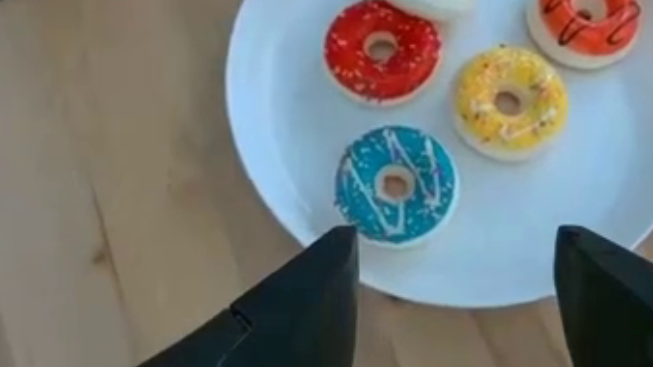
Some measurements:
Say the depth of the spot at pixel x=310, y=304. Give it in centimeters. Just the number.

7.6

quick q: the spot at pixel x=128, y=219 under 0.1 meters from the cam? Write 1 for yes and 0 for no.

0

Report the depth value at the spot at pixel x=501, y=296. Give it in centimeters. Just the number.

23.1

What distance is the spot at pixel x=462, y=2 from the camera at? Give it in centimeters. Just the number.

25.1

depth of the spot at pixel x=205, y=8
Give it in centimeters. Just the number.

29.6

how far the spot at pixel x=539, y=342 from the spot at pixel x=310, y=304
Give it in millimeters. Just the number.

194

